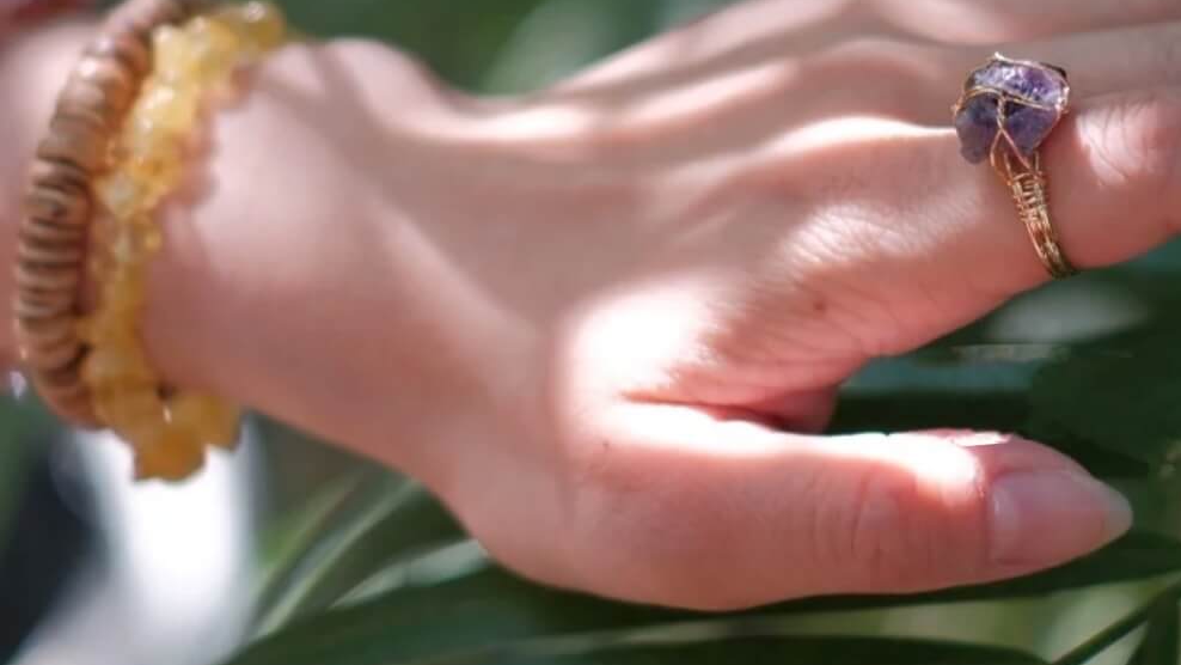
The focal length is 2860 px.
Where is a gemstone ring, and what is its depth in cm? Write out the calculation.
Position in the image: (1016, 138)
Opposite edges: (997, 53), (1051, 275)
Size in the image = √((1051 - 997)² + (275 - 53)²) = 228 px
Real size ≈ 2.8 cm
Distance from the camera = focal length · real size / size in the image = 2860 · 2.8 / 228 = 35.1 cm
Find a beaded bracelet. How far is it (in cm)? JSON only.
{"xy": [120, 217], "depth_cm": 39.1}
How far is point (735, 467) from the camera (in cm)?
34.0
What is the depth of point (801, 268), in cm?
35.3
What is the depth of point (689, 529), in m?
0.343
